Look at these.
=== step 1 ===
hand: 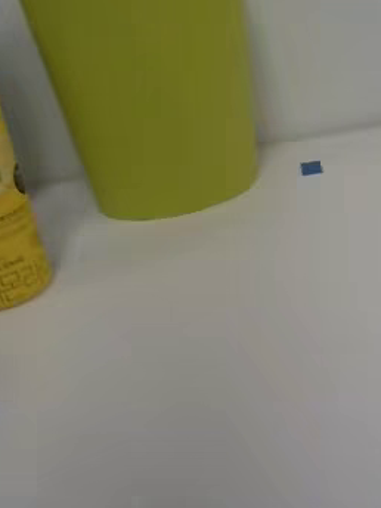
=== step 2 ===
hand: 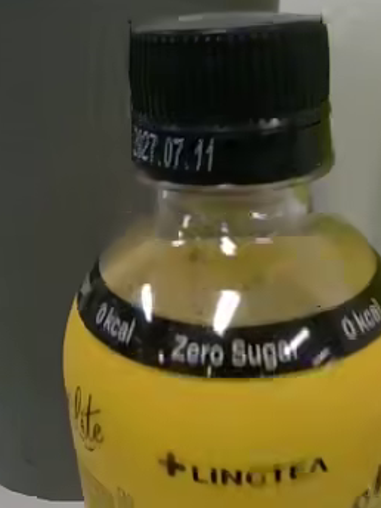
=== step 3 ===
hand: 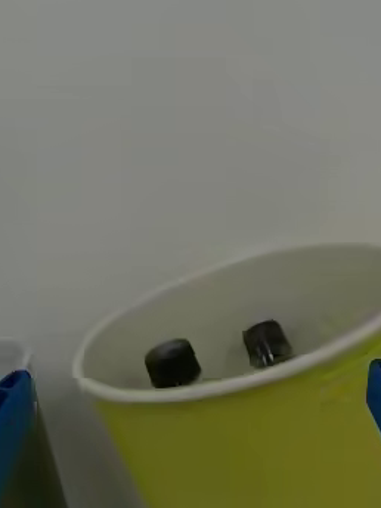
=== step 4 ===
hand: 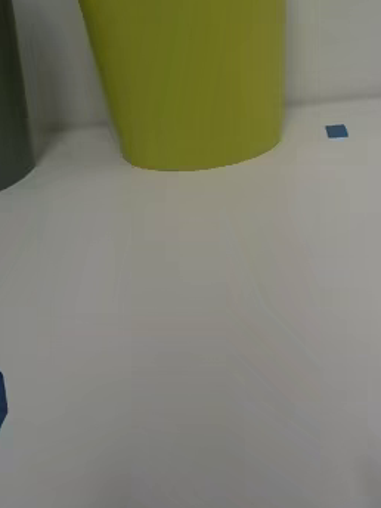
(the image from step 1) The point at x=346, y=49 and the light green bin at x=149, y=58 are 254mm apart.
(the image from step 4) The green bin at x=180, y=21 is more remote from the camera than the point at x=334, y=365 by 170mm.
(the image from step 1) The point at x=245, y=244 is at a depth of 411mm.
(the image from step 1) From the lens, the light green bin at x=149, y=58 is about 429mm away.
